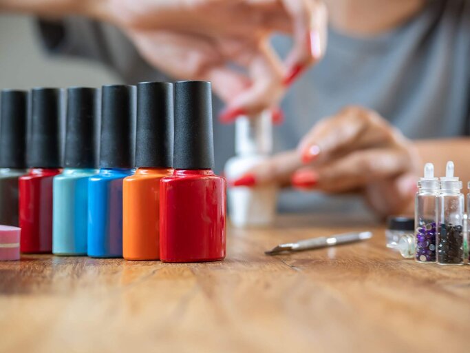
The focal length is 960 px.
Of the metal nail tool and the glass nail polish bottle at (193,183), the shallower in depth is the glass nail polish bottle.
Of the white nail polish bottle at (244,160) and the blue nail polish bottle at (111,172), the shallower in depth is the blue nail polish bottle.
Seen from the camera, the orange nail polish bottle at (147,172) lies at a depth of 41.5cm.
The picture puts the teal nail polish bottle at (76,174) at a depth of 43.9cm.
The real-world width of the glass nail polish bottle at (193,183) is close to 2.7cm.
